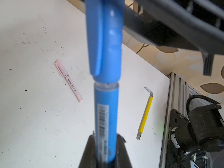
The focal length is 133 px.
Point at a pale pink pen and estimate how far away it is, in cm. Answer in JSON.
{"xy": [68, 80], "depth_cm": 36.9}
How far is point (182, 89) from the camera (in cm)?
58.7
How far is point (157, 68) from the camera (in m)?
0.67
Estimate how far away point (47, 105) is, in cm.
31.4
